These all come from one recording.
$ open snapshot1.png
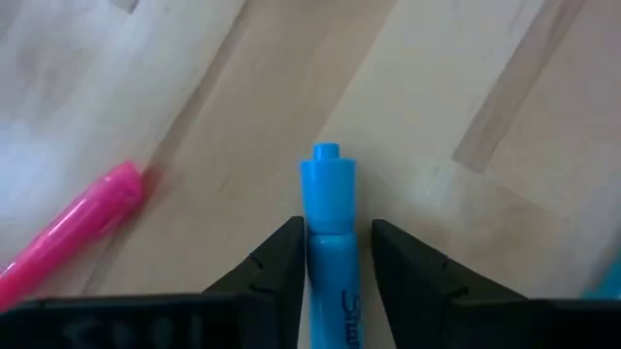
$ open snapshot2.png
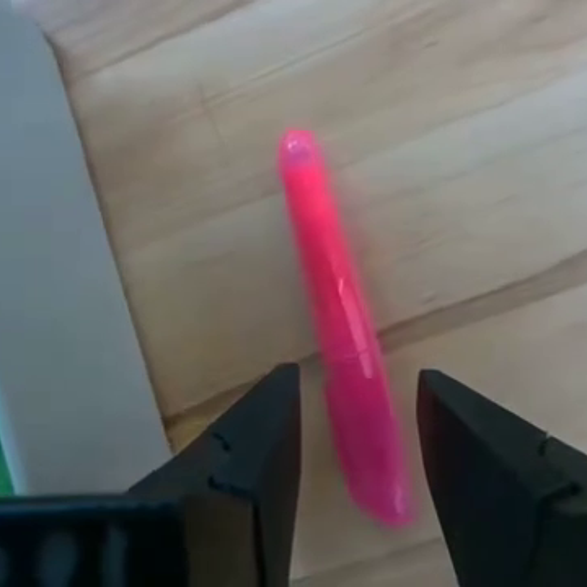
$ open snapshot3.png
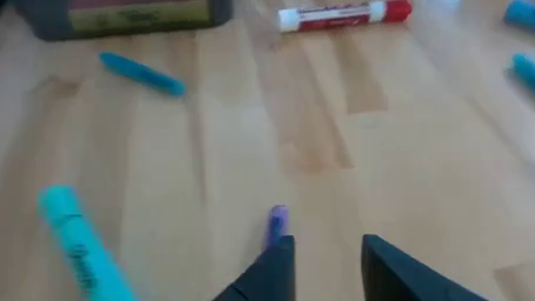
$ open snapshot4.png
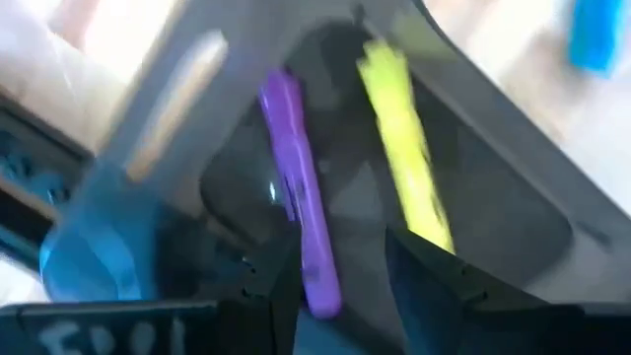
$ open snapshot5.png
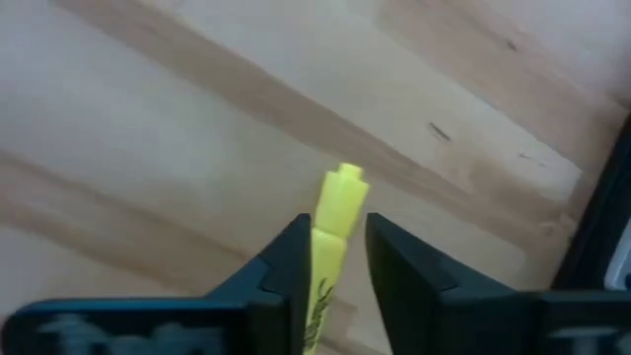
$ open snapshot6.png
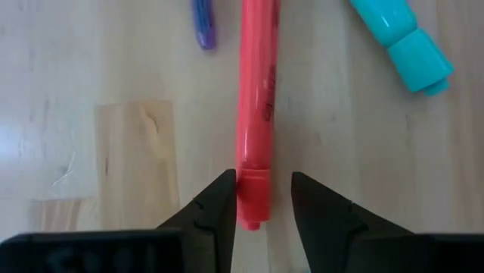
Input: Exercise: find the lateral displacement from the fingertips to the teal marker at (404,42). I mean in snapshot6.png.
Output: Right: 0.057 m
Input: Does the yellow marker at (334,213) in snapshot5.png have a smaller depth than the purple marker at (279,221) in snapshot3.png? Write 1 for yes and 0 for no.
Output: 1
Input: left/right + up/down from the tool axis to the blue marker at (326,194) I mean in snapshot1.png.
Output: Left: 0.006 m, then up: 0.020 m
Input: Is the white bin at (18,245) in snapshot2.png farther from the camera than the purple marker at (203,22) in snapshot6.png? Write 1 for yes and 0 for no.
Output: 0
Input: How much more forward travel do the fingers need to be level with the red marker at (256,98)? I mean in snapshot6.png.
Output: Approximately 0.007 m
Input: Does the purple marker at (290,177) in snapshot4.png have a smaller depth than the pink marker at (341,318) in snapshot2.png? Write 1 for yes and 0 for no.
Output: 0
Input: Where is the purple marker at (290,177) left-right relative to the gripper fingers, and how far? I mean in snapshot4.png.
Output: Left: 0.023 m
